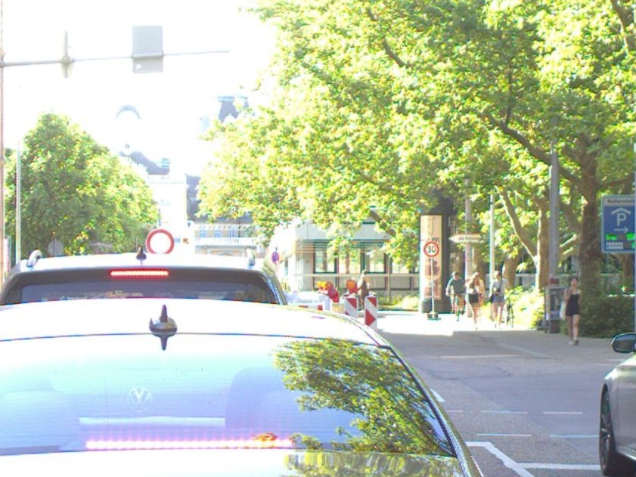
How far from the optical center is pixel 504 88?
230 feet

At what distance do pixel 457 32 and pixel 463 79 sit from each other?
127 centimetres

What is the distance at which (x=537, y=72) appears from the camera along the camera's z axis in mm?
66413

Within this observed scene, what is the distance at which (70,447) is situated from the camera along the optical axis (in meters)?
6.69

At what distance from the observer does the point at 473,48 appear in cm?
6658

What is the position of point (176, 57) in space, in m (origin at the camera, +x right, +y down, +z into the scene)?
(-2.61, -3.33, 48.04)

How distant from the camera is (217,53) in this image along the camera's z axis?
1889 inches

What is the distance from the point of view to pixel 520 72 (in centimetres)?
6588

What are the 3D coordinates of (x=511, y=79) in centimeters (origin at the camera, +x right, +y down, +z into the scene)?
(493, -402, 6631)

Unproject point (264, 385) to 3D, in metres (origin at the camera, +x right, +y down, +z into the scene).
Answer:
(-0.16, 0.43, 7.57)

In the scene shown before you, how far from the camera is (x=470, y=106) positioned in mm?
79205

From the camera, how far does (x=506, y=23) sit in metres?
65.4

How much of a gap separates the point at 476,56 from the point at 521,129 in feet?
9.33

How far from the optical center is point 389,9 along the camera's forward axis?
72.2m
